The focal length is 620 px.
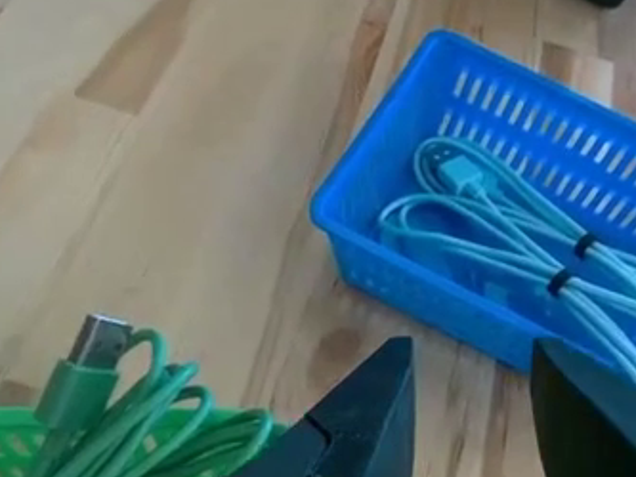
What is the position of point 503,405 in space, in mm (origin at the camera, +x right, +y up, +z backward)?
(76, -69, -243)

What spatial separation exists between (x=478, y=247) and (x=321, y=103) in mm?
121

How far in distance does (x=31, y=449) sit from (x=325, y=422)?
0.147 meters

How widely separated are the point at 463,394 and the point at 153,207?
154 mm

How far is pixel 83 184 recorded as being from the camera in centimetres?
28.5

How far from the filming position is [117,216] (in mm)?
279

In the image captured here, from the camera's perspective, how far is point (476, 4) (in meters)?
0.364

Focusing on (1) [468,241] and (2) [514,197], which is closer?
(1) [468,241]

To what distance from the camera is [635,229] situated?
27.6 centimetres

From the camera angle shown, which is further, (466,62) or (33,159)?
(33,159)

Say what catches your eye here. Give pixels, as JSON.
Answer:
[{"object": "green cable", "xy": [136, 409]}, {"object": "light blue cable", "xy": [568, 285]}]

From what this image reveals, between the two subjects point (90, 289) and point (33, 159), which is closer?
point (90, 289)

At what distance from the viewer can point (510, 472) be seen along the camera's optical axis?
23.0 cm

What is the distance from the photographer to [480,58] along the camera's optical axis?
262mm

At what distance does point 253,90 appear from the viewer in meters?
0.318

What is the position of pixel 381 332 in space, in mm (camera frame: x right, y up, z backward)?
(27, -40, -257)

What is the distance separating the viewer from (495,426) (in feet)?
0.784

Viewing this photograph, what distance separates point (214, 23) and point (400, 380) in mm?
294
